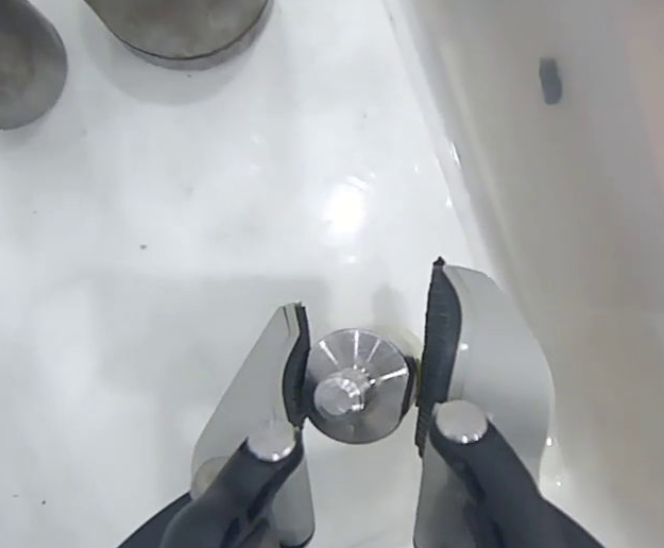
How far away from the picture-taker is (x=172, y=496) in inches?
6.40

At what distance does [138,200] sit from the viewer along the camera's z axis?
0.160 m

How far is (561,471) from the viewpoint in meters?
0.162

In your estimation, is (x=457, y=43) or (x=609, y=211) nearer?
(x=609, y=211)

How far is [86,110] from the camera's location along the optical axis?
159 mm

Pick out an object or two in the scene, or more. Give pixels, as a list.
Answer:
- small round metal stud [359, 403]

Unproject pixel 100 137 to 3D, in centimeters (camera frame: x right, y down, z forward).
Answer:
(-6.9, -4.0, 15.9)

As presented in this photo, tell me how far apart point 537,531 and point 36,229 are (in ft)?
0.515

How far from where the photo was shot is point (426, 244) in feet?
0.536

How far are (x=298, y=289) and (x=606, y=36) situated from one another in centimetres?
10.8

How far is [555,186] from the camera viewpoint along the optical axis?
0.400 feet

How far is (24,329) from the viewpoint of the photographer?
0.159m

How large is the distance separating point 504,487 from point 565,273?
7.8 centimetres

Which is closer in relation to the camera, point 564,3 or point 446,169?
point 564,3

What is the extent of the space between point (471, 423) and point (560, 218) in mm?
67

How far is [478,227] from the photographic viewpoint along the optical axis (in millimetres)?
162

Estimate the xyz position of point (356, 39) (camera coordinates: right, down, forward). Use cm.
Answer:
(0.7, -7.3, 16.1)

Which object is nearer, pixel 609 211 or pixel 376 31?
pixel 609 211
